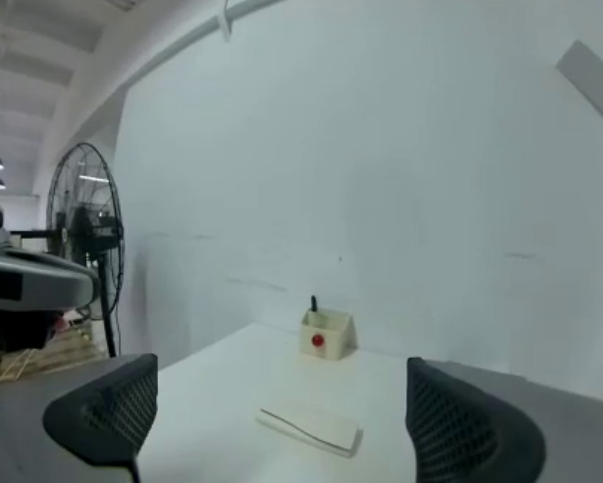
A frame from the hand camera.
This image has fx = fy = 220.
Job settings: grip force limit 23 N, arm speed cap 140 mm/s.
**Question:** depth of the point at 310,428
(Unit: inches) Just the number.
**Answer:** 12.4

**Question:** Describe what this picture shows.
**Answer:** Two dark gripper fingers reach over a white table holding a small cream-coloured container with a red round spot and a flat pale object with a dark line along it, with a white wall behind and a large fan at the left.

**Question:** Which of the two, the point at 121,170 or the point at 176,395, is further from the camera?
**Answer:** point at 121,170

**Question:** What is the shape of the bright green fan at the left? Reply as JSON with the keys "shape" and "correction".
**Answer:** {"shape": "round", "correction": "The fan is black, not bright green."}

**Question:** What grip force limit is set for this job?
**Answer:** 23 N

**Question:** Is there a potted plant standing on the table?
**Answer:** No, there isn't.

